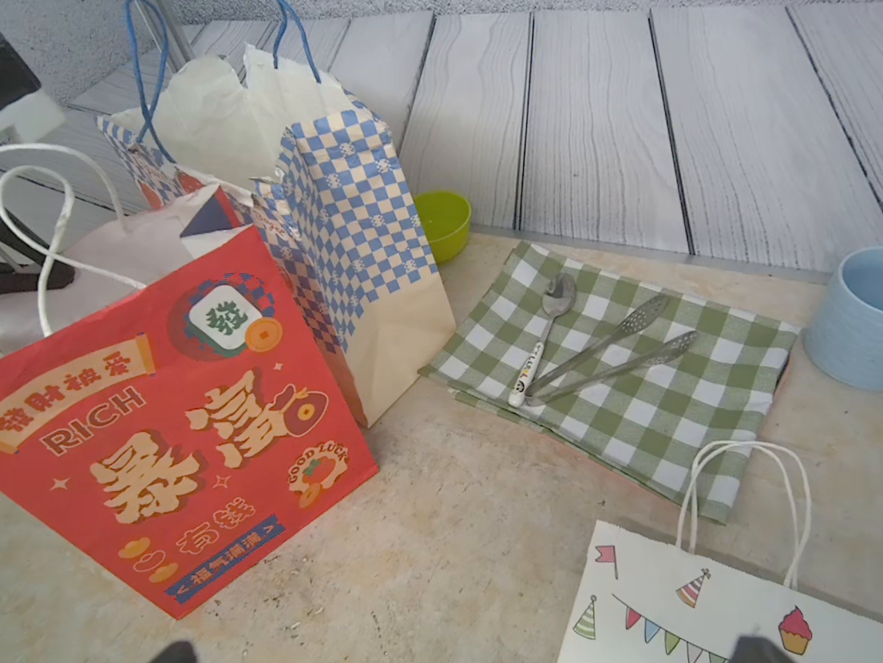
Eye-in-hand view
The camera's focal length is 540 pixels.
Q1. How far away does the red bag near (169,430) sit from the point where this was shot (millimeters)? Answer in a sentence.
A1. Seen from the camera, the red bag near (169,430) lies at a depth of 357 mm.

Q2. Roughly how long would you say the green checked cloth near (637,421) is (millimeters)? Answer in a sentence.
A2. In real life, the green checked cloth near (637,421) is about 300 mm long.

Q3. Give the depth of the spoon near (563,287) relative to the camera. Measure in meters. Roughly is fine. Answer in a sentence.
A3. The range from the camera to the spoon near (563,287) is 0.59 m.

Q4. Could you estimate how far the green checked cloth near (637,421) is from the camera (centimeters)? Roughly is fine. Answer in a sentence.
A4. The range from the camera to the green checked cloth near (637,421) is 49 cm.

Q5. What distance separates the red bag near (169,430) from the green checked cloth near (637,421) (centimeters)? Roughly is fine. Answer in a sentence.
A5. In the real scene, the red bag near (169,430) and the green checked cloth near (637,421) are separated by 38 cm, point to point.

